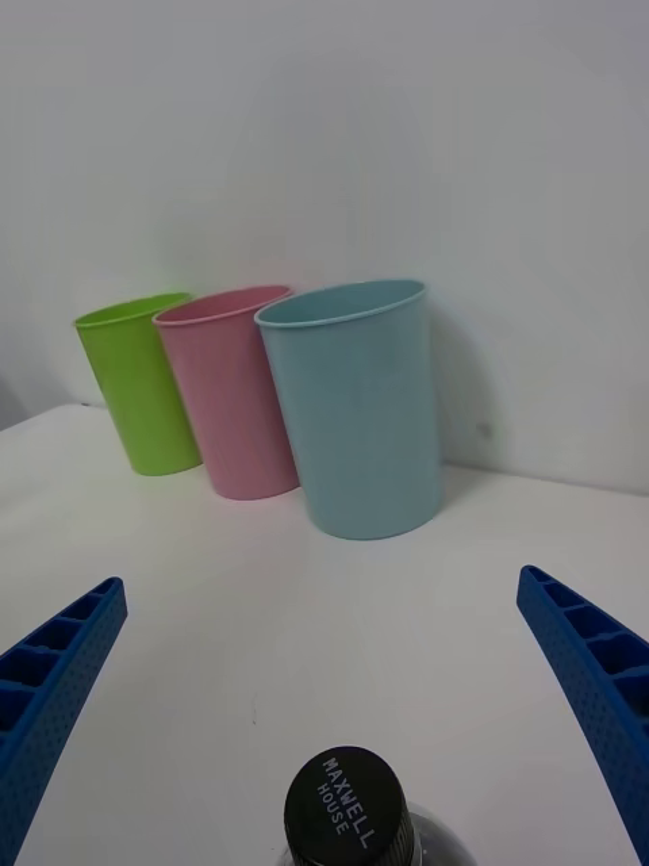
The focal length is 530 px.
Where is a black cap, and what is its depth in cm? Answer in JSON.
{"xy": [346, 808], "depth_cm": 12.4}
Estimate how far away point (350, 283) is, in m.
0.598
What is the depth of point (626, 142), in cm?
40.0
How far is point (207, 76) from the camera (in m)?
0.589
